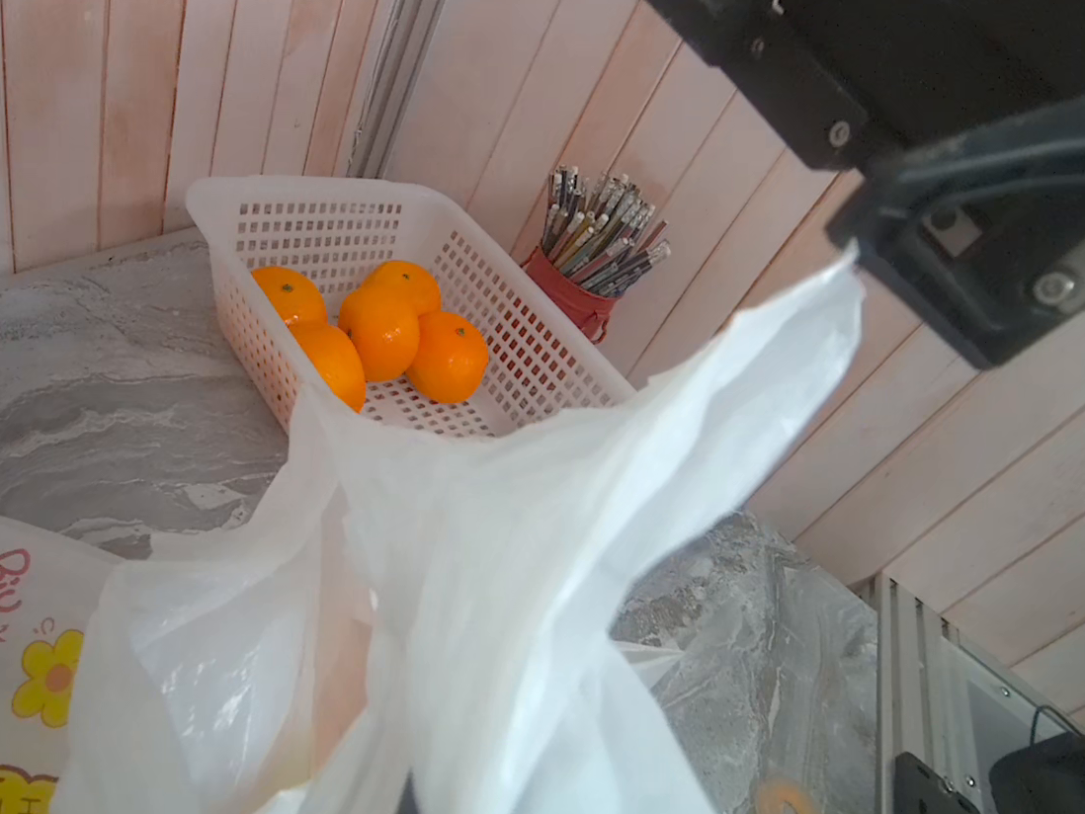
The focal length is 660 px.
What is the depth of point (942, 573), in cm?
67.4
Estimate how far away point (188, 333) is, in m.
0.519
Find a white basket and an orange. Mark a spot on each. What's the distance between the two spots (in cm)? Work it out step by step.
White basket: at (325, 229), depth ≈ 55.8 cm
Orange: at (451, 361), depth ≈ 54.1 cm
Difference in the image plane ≈ 14.8 cm
Depth difference = 55.8 - 54.1 = 1.7 cm
Straight-line distance = sqrt(difference in the image plane^2 + depth difference^2) = sqrt(14.8^2 + 1.7^2) = 14.9 cm
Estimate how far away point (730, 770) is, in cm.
45.2
